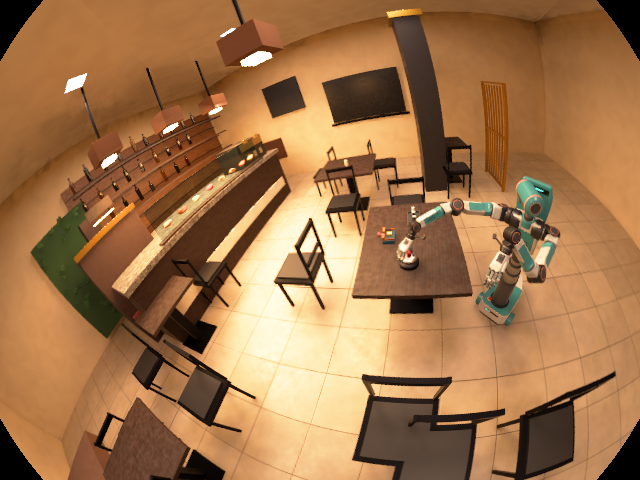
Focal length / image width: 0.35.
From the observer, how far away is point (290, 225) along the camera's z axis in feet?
13.05

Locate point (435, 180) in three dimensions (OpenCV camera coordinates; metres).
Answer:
(1.980, -1.020, 3.339)

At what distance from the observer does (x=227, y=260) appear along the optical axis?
3320 mm

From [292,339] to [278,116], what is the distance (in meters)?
5.35

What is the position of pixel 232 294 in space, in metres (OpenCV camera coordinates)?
(-1.258, 0.783, 2.940)

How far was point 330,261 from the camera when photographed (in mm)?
2900

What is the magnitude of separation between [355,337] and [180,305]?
86.52 inches

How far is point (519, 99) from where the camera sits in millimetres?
2948

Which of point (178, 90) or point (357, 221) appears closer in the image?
point (357, 221)

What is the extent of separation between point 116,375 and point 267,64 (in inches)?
292.21

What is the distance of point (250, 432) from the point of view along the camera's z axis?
1.37 m

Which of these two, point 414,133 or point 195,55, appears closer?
point 195,55

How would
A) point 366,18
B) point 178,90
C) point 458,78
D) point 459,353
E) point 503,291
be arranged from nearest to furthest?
point 503,291
point 459,353
point 366,18
point 458,78
point 178,90

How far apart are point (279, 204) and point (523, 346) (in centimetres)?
483.2

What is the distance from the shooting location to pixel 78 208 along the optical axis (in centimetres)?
229.8

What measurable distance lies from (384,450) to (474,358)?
3.684 feet

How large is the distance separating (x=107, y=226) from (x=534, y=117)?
343.33 inches

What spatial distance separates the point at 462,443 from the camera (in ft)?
2.07

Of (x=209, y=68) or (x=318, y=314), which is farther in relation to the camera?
(x=209, y=68)

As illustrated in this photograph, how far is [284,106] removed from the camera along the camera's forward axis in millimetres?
4953

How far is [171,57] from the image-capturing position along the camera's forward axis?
2.01 meters

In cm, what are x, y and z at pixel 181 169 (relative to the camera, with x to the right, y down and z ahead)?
(-356.6, -181.5, 471.3)

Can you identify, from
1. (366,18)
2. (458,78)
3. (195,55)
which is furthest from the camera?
(458,78)
